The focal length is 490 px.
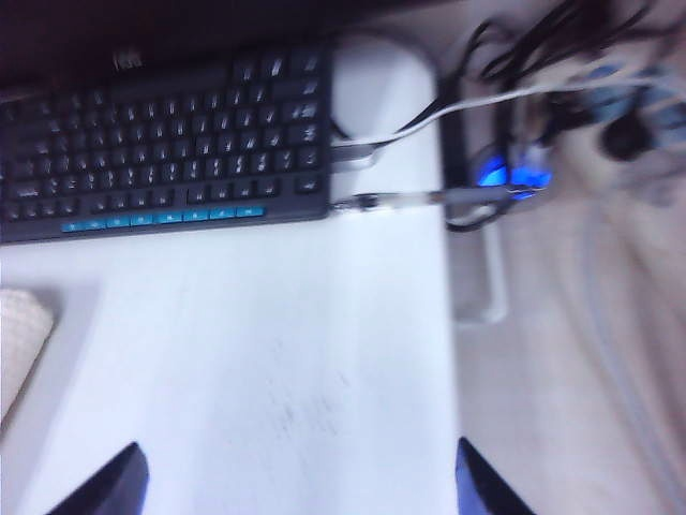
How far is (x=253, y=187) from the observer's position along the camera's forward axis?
360 millimetres

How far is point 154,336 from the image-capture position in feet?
1.121

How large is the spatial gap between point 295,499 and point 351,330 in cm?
9.8

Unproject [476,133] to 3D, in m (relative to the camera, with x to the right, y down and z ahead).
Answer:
(0.105, -0.100, 0.401)

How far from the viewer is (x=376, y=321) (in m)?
0.303

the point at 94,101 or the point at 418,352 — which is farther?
the point at 94,101

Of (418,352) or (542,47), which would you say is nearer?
(418,352)

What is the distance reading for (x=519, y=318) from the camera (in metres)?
0.339

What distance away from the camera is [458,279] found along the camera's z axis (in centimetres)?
36.0

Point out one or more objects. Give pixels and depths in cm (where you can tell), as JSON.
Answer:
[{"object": "cloth", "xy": [20, 344], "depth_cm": 33.7}, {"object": "cables", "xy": [558, 98]}]

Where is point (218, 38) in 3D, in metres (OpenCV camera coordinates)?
(-0.093, -0.154, 0.346)

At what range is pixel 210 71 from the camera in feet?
1.310

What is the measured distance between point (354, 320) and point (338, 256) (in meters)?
0.050

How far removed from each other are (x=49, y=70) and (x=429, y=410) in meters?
0.387

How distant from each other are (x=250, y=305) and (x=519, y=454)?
19.5 cm

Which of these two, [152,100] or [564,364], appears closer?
[564,364]

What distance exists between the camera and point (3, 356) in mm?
330

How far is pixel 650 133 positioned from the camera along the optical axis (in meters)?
0.327
